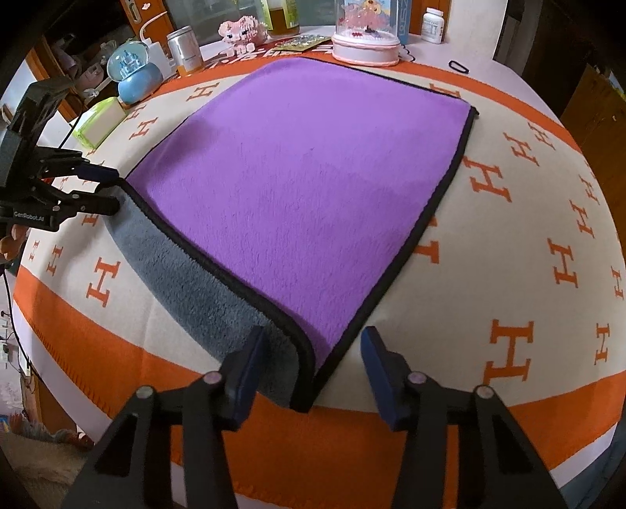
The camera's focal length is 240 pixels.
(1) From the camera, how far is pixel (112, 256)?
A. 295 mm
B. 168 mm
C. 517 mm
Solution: B
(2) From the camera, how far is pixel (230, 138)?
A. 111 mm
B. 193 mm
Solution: B
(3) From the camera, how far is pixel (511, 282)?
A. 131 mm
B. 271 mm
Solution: A
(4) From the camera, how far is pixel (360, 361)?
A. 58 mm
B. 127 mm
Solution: B
